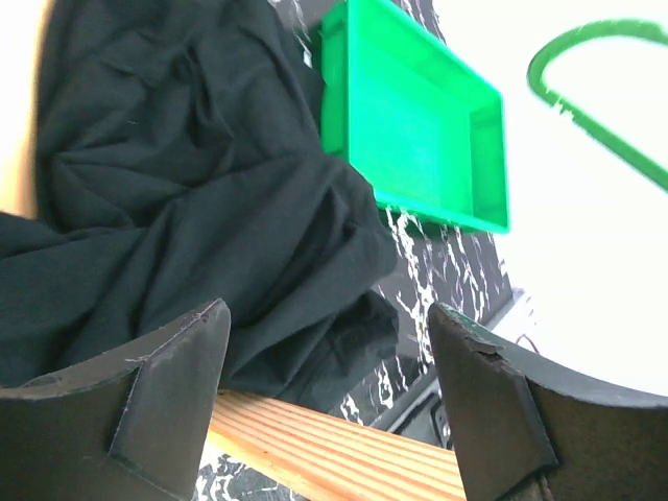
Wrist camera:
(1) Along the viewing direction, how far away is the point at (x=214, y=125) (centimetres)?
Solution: roughly 33.0 cm
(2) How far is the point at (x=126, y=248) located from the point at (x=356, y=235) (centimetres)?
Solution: roughly 15.9 cm
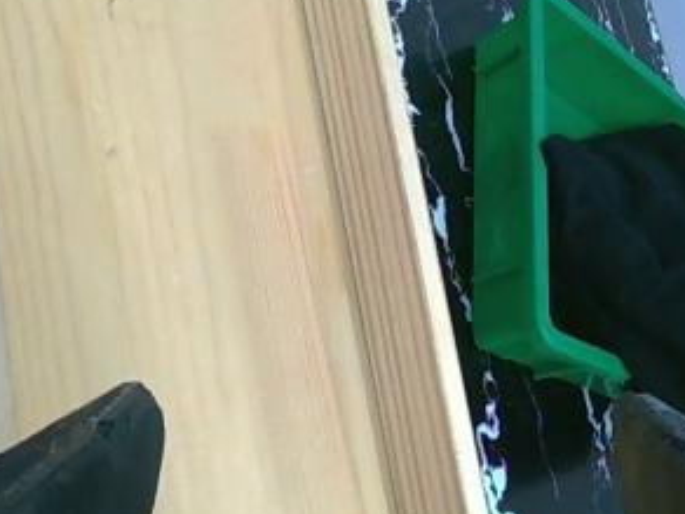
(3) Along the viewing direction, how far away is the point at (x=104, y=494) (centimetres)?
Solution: roughly 12.1 cm
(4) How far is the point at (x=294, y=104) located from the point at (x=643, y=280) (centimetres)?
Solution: roughly 23.8 cm
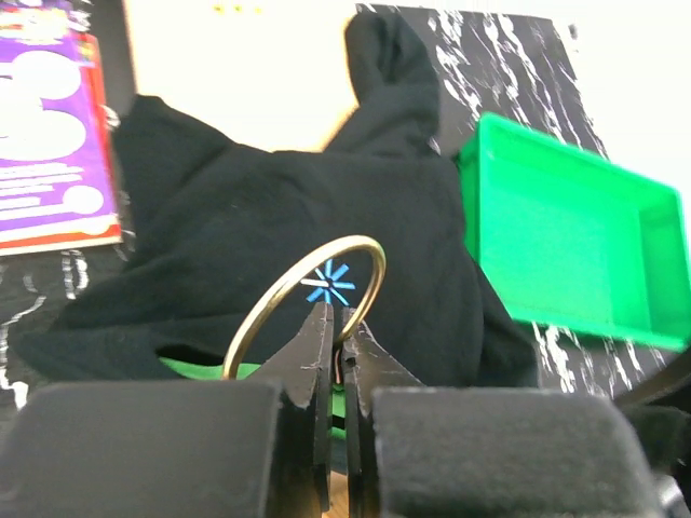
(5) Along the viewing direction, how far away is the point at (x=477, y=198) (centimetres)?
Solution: roughly 48.1 cm
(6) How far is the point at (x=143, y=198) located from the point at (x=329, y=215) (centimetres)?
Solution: roughly 16.7 cm
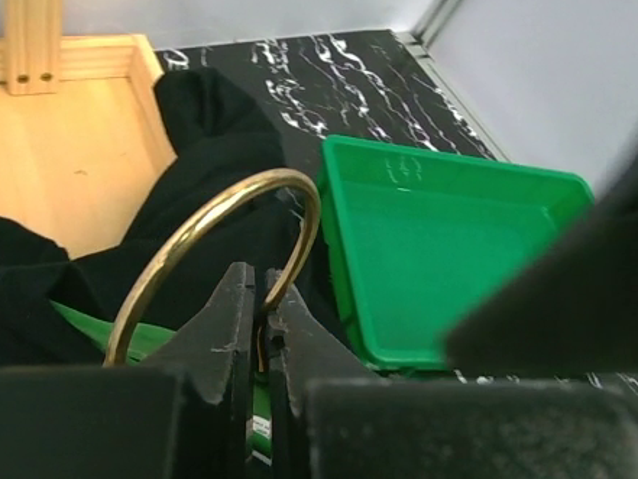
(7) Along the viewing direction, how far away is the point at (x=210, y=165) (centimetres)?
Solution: roughly 49.5 cm
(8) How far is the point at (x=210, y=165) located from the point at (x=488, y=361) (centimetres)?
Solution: roughly 36.5 cm
